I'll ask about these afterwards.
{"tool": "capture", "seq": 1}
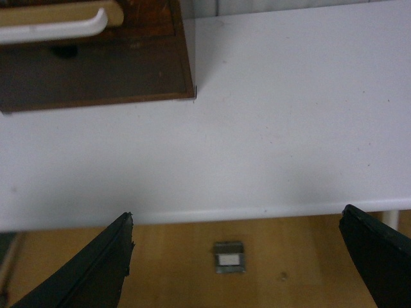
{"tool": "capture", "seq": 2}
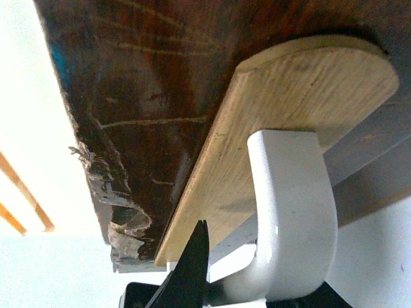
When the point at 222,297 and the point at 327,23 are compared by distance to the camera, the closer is the point at 327,23.
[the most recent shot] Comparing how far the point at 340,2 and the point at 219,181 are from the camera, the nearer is the point at 340,2.
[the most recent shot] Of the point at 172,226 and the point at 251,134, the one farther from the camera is the point at 172,226.
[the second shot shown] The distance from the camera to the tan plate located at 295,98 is 54 millimetres.
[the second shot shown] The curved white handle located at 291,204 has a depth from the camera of 56 millimetres.
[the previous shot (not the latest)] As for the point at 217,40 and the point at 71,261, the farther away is the point at 217,40.
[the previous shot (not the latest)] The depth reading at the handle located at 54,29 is 293 millimetres.
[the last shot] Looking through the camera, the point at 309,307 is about 64 millimetres away.
